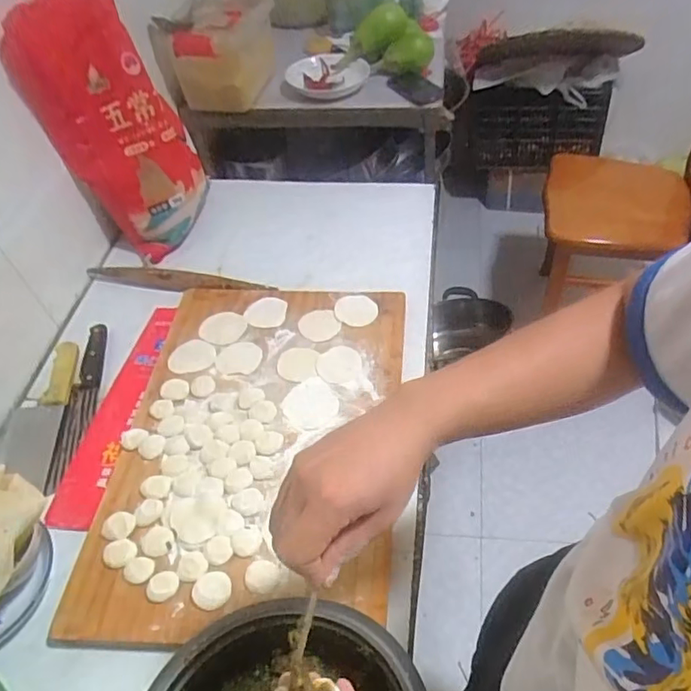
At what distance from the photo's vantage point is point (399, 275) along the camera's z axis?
106.1 cm

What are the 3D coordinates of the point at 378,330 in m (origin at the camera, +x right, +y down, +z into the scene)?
(0.057, -0.018, 0.896)

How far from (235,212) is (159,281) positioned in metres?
0.233

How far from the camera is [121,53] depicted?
1.010 meters

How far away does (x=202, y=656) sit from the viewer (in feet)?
1.613

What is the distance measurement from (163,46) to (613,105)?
1546 mm

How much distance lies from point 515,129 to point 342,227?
1.308 metres

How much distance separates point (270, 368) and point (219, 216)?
48.6 centimetres

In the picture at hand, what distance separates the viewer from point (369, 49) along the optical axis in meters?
1.551

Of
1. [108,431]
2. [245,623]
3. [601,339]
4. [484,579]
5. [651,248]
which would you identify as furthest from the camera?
[651,248]

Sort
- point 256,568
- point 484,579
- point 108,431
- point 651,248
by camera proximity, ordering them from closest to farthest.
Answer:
point 256,568 → point 108,431 → point 484,579 → point 651,248

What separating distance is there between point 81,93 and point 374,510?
95.7 centimetres

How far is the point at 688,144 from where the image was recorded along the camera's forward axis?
2.241 metres

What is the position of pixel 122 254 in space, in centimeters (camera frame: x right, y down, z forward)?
(-41.4, -15.9, 114.2)

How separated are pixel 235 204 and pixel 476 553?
0.991 meters

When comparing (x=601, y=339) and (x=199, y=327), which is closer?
(x=601, y=339)

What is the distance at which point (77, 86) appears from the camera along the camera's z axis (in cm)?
101.0

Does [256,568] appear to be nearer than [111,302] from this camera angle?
Yes

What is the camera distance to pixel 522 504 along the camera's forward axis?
137.7 cm

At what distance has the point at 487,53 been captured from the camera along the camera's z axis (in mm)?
2068

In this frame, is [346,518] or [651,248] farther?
[651,248]

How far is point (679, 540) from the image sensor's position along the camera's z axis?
0.766 ft

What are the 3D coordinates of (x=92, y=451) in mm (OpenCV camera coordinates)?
(-356, 157, 821)
